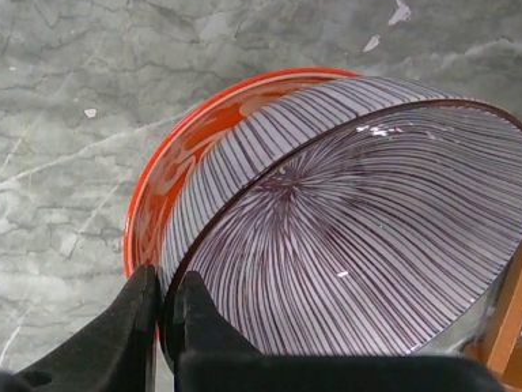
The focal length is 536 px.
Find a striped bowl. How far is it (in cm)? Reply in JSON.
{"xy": [359, 220], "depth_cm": 18.3}
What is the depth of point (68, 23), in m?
0.195
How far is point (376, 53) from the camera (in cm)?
22.1
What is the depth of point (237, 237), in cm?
17.4
